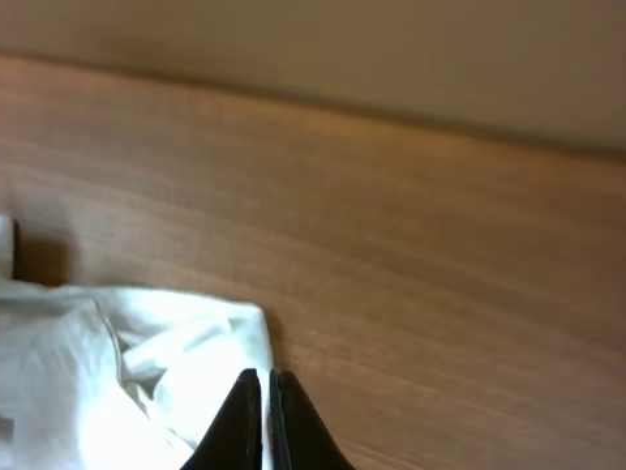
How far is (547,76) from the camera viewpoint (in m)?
0.23

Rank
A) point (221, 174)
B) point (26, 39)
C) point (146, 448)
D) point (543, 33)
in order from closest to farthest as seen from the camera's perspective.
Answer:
point (543, 33), point (146, 448), point (221, 174), point (26, 39)

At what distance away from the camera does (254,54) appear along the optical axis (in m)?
0.27

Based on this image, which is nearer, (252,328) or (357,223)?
(252,328)

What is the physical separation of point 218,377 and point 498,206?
0.21 metres

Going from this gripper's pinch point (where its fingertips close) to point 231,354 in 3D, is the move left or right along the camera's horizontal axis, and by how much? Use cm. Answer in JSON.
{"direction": "left", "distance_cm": 4.0}

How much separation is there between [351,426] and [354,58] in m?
0.22

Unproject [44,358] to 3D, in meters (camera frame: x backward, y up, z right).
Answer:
(-0.263, -0.082, -0.177)

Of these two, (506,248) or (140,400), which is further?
(506,248)

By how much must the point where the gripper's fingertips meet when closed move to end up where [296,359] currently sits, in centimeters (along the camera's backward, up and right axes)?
(-17.0, -4.3, -0.2)

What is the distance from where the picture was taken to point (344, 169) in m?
0.30

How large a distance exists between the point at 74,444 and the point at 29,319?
9.0cm

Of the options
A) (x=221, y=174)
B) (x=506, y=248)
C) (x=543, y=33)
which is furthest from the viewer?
(x=221, y=174)

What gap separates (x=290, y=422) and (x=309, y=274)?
0.21 m

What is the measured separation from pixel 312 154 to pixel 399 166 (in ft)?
0.20

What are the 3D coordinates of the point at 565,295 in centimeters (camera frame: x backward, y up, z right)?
(-26.6, -3.6, 15.0)

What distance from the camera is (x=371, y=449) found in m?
0.25

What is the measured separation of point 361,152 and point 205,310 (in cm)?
15.2

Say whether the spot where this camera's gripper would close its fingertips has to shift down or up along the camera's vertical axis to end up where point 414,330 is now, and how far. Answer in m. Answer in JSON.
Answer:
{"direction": "down", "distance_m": 0.024}

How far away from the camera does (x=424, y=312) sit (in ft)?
0.88

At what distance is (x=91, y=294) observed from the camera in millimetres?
279

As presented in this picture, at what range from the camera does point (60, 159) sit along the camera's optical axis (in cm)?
31.5

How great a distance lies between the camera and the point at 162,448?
247 millimetres

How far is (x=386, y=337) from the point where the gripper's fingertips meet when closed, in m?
0.18

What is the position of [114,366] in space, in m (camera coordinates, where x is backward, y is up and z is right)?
(-0.259, -0.084, -0.127)

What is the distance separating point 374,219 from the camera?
28.6 cm
